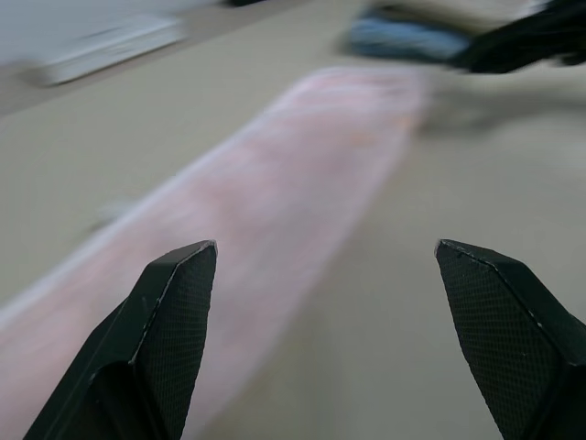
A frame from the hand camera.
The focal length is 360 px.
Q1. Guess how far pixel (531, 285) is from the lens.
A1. 2.7 inches.

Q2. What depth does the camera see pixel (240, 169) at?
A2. 10.2 inches.

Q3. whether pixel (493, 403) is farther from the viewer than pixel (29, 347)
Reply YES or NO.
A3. NO.

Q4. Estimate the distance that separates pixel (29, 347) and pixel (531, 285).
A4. 7.5 inches.

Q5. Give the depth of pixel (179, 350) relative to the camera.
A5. 2.8 inches.

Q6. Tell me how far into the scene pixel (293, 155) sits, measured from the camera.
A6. 10.6 inches.

